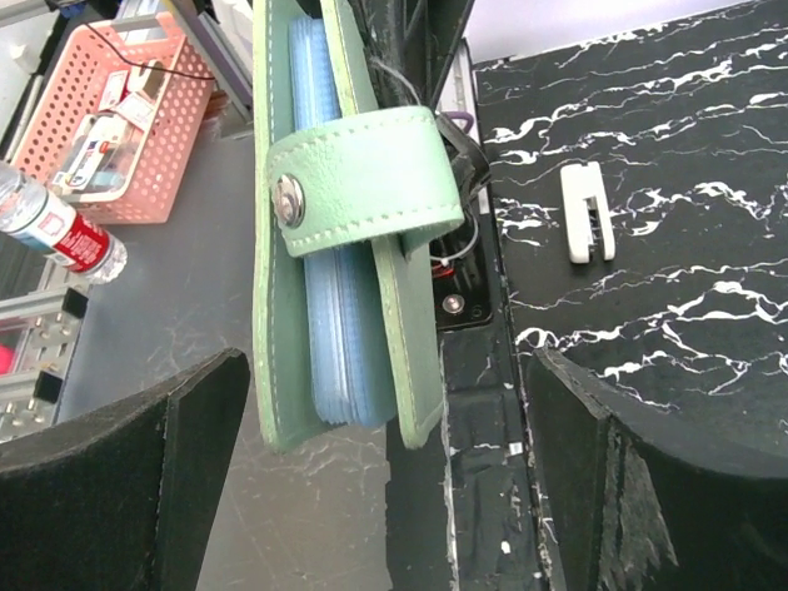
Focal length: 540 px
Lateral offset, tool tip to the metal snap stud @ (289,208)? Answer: I'd say 0.015 metres left.
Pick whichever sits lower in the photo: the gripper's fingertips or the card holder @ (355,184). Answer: The gripper's fingertips are lower in the photo.
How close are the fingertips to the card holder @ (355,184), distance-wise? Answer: I'd put it at 0.066 metres.
